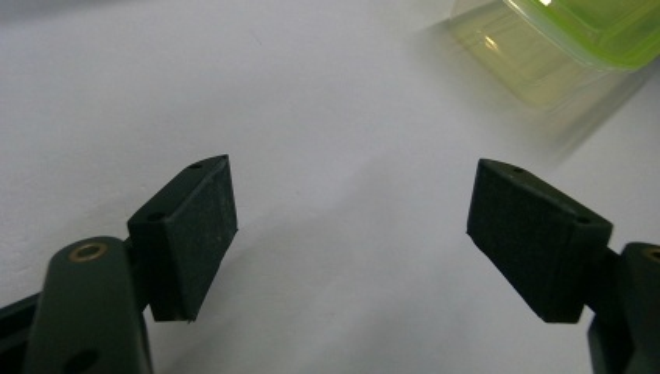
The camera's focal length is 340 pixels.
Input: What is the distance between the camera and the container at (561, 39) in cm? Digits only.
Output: 17.3
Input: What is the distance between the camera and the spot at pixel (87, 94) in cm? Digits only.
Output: 13.3
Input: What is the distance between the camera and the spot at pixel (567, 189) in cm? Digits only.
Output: 17.9
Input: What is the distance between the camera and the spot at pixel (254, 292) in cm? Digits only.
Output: 11.4
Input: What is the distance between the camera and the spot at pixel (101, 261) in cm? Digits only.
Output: 6.4
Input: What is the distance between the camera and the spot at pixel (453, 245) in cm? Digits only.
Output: 14.4
